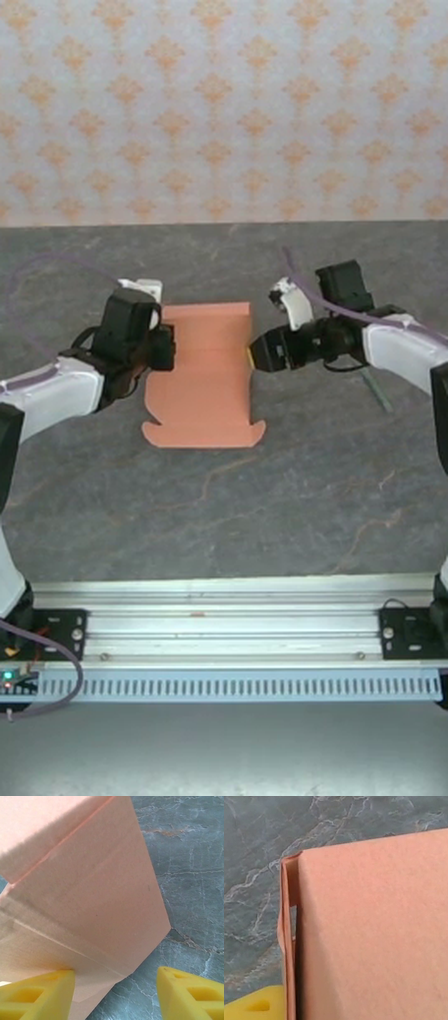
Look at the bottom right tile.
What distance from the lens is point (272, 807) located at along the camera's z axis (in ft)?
0.676

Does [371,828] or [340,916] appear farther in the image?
[371,828]

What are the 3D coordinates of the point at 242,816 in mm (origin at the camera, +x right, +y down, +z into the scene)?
(-51, -49, 201)

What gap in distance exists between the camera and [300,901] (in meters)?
0.089

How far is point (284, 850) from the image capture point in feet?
0.653

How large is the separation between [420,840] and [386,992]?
40 millimetres

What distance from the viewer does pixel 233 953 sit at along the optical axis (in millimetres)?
179

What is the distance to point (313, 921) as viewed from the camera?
0.080 meters

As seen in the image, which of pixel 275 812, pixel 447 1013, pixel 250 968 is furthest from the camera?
pixel 275 812

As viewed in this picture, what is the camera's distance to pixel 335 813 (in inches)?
8.36

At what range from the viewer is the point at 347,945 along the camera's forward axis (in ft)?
0.251

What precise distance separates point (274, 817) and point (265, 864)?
0.094 ft

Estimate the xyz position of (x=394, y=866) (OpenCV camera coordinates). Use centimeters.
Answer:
(1.3, -1.0, 8.8)

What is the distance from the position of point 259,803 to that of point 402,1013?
6.45 inches

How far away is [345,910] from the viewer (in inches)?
3.19

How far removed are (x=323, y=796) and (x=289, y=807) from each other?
0.021m

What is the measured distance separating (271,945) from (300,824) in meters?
0.067

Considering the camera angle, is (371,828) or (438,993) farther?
(371,828)

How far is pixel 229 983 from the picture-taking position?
0.574 feet

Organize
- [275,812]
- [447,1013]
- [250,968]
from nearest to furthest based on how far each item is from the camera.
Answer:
[447,1013]
[250,968]
[275,812]

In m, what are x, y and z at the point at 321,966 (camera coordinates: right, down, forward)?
(-0.003, 0.011, 0.077)

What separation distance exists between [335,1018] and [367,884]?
29 mm
